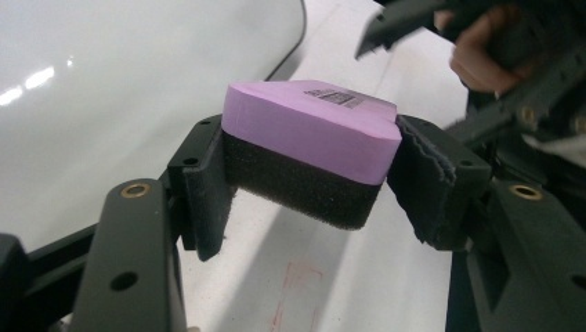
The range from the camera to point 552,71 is 133 millimetres.
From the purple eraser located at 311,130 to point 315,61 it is 264 millimetres.
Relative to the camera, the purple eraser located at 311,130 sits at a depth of 79 millimetres.
